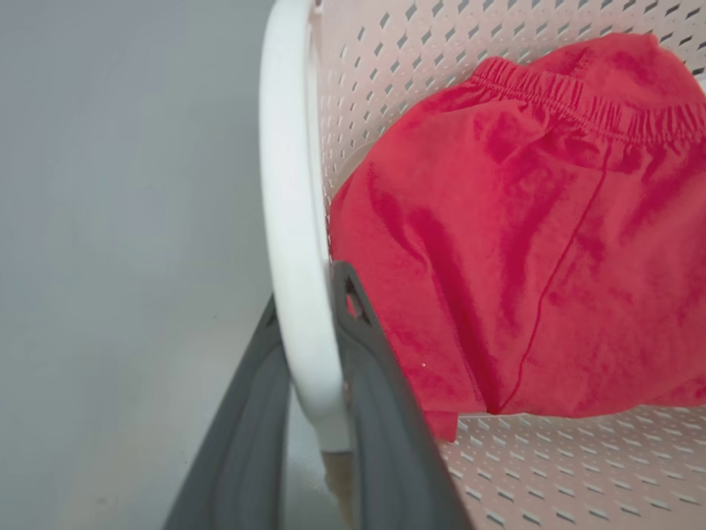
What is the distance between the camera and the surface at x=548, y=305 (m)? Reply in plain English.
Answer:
Roughly 0.167m.
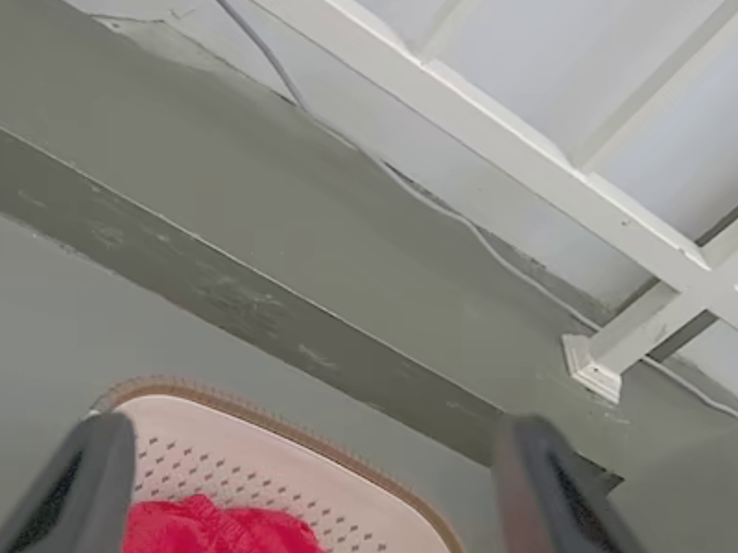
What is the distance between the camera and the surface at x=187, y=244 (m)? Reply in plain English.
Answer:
Roughly 0.773m.
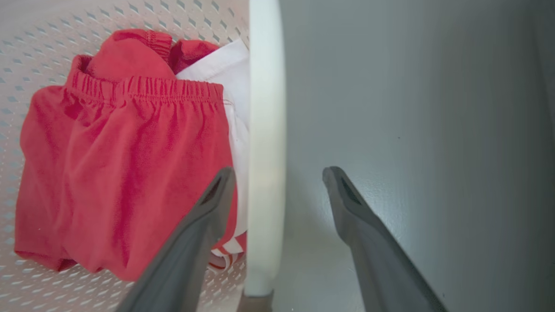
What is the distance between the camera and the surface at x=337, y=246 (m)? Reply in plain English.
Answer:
Roughly 0.203m.
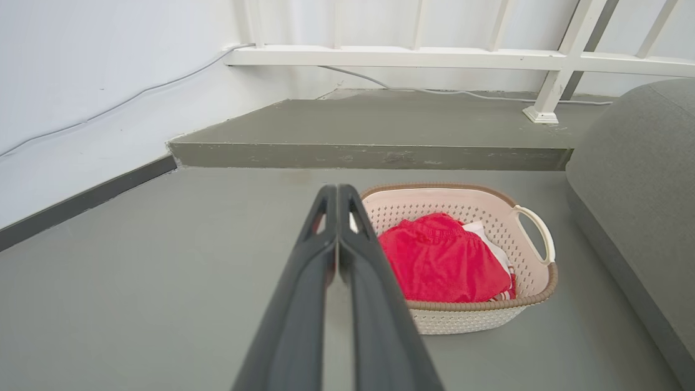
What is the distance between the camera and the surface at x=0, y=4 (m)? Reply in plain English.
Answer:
Roughly 0.397m.
